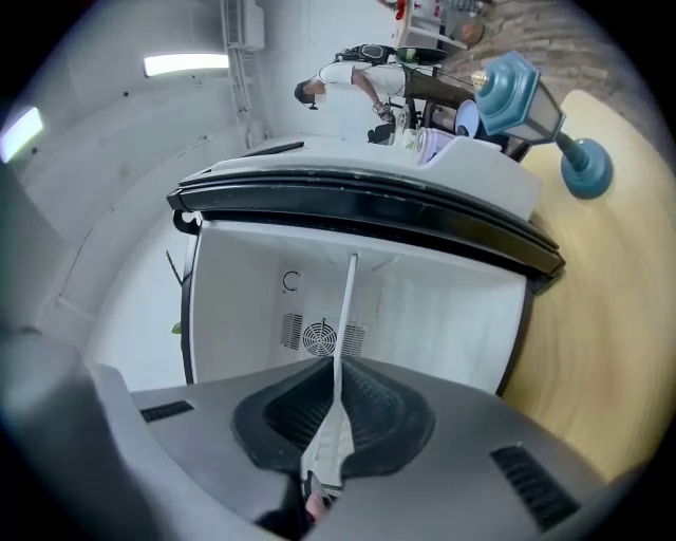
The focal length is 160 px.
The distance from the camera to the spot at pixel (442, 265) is 14.4cm.
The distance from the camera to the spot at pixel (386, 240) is 14.2cm.
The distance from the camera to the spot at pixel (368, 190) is 10.1cm.
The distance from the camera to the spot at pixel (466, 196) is 9.7cm.
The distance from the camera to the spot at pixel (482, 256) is 12.8cm.
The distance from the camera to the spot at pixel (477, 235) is 10.2cm.
